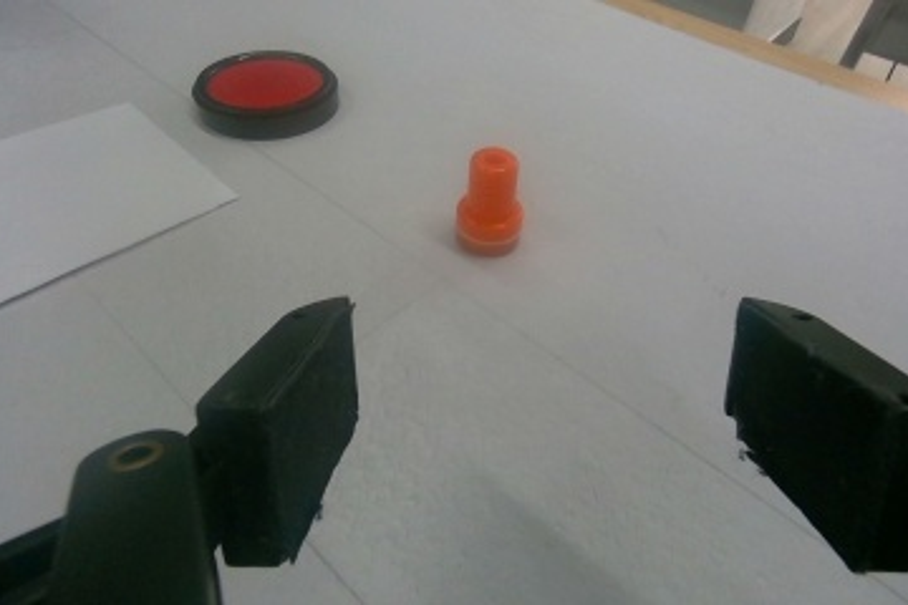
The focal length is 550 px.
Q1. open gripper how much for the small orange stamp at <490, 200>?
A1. ~2.4 centimeters

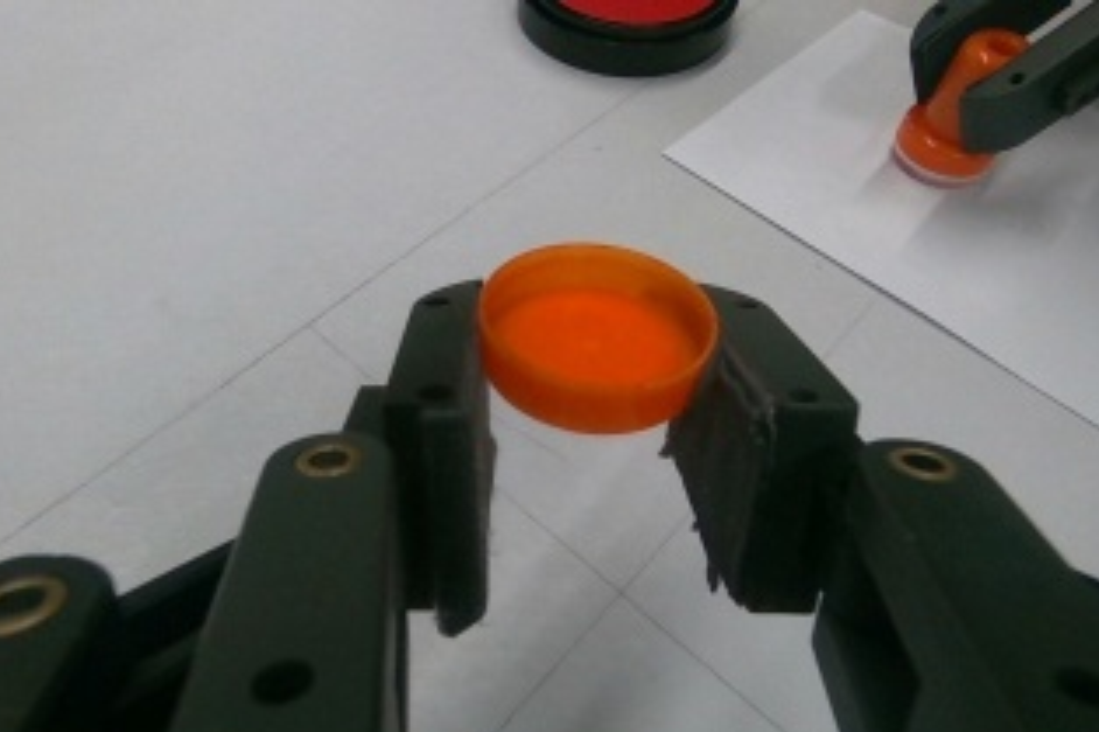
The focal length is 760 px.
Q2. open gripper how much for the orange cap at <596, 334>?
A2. ~3.1 centimeters

